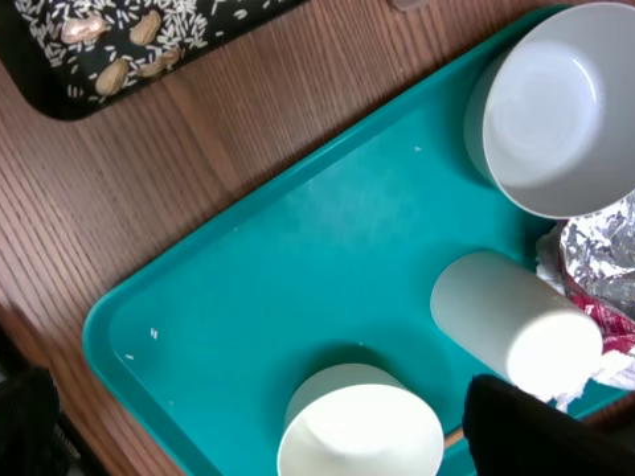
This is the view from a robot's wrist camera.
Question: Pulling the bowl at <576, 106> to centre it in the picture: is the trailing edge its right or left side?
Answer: right

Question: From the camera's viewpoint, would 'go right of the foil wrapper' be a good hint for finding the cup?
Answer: no

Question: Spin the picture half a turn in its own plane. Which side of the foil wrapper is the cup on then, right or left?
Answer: right

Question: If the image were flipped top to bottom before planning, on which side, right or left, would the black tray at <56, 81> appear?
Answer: left

